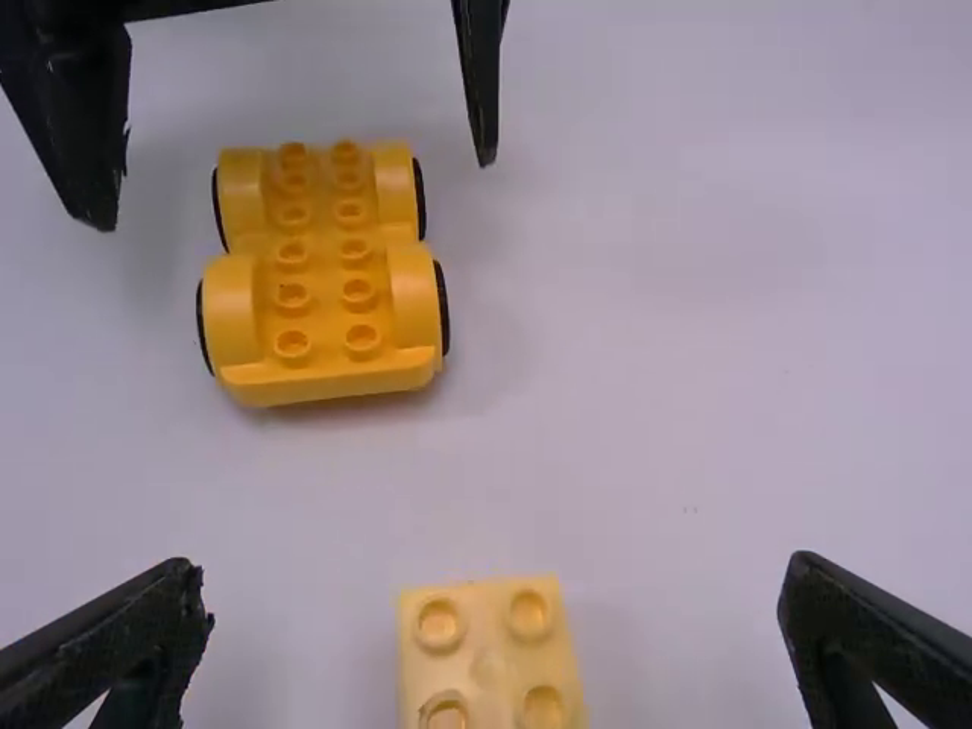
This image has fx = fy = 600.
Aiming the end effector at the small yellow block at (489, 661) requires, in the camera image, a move down.
